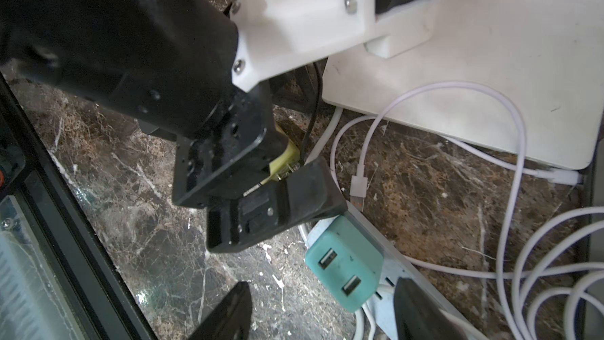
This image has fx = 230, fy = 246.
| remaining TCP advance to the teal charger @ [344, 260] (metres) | 0.030 |
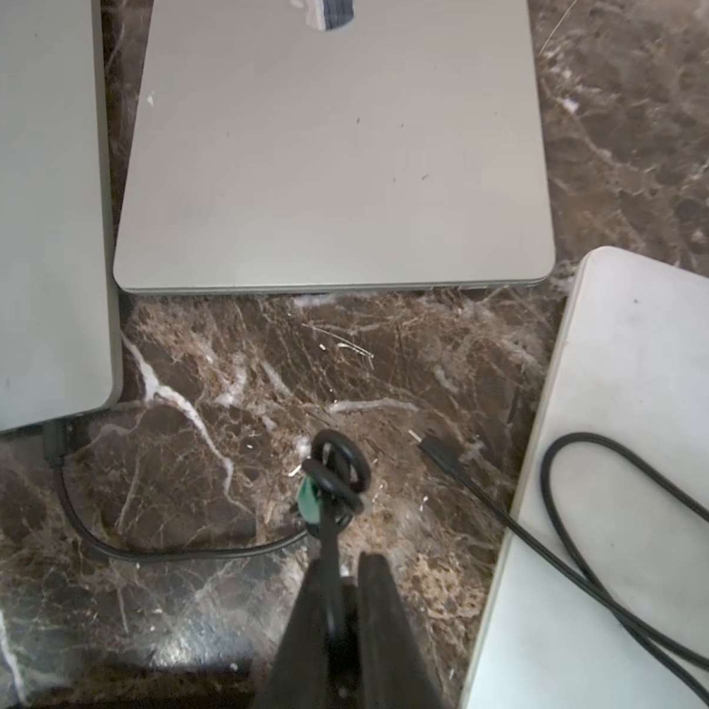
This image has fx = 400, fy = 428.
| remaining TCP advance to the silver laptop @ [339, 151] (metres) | 0.159 |
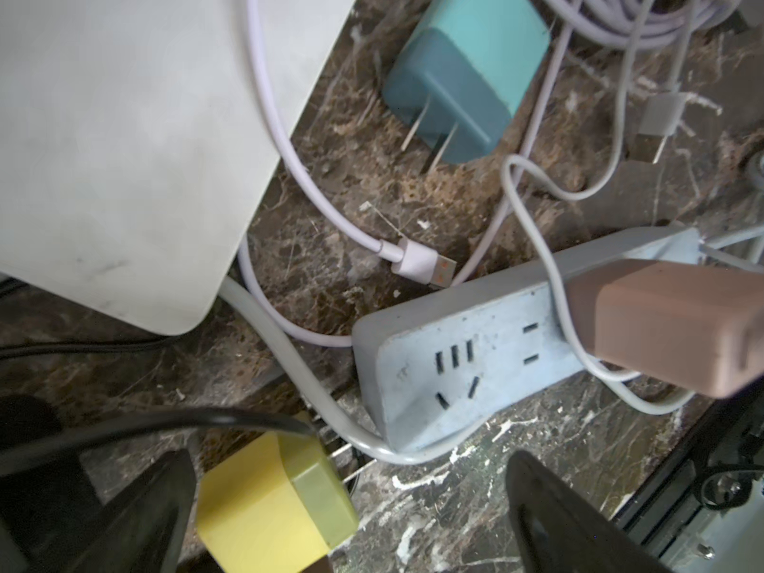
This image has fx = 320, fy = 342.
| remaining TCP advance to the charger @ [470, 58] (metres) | 0.057 |
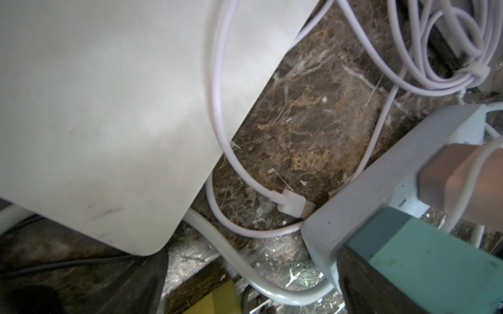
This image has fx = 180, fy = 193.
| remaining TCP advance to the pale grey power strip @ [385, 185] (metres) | 0.026 |
